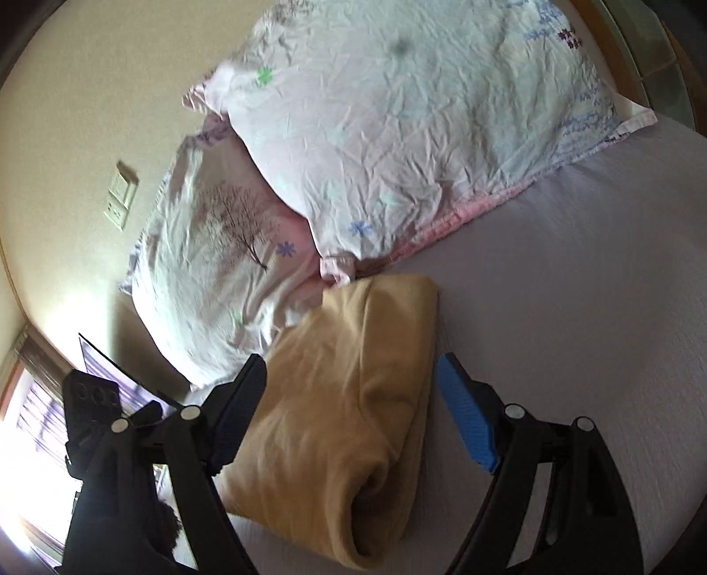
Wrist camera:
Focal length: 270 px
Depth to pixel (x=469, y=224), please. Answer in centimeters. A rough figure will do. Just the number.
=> 28
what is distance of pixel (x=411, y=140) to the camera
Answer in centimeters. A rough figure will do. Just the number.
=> 21
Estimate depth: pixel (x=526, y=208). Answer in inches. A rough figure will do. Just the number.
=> 9
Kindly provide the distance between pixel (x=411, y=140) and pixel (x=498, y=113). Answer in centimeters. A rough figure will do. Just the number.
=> 9
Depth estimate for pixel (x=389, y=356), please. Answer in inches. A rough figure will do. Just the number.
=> 7
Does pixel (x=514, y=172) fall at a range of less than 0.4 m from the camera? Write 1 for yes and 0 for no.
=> 1
